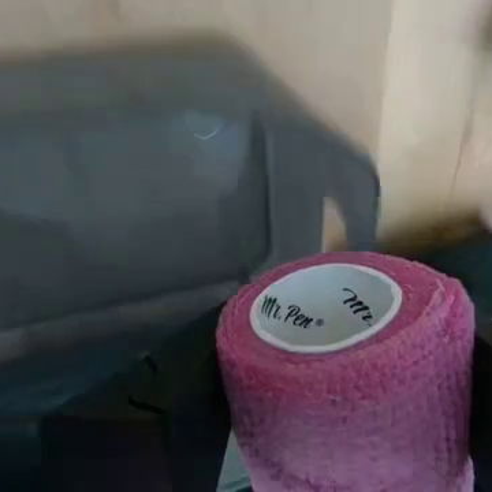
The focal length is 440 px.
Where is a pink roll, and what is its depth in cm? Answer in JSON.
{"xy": [377, 391], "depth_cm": 6.9}
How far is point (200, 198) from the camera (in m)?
0.185
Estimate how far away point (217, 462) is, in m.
0.084
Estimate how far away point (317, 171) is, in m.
0.196
